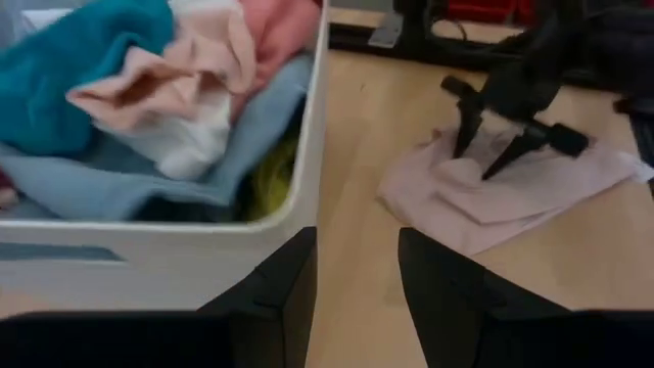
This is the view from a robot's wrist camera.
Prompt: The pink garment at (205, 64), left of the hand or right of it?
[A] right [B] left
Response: [B]

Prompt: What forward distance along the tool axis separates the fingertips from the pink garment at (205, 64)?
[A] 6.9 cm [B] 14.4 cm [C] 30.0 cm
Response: [B]

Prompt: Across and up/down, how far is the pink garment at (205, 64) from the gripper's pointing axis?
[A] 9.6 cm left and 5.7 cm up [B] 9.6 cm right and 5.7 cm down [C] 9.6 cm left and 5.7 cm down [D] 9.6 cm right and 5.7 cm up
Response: [A]

